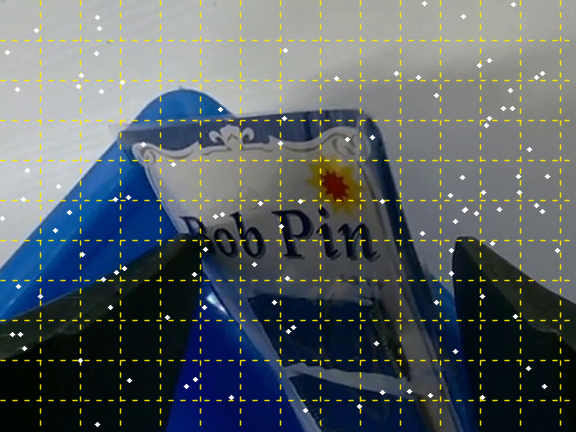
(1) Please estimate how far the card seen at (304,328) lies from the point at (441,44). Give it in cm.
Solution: 13.0 cm
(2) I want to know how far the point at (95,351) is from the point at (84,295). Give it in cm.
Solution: 1.6 cm
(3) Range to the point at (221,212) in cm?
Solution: 13.5 cm
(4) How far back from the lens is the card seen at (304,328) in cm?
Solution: 14.1 cm
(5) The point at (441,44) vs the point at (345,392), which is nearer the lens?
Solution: the point at (345,392)
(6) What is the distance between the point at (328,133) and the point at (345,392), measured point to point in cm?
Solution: 7.1 cm
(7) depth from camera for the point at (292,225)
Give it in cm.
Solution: 12.5 cm
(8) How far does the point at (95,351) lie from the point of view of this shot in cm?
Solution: 9.3 cm
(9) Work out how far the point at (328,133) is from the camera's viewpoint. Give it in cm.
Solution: 10.6 cm
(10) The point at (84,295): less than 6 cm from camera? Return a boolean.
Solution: false
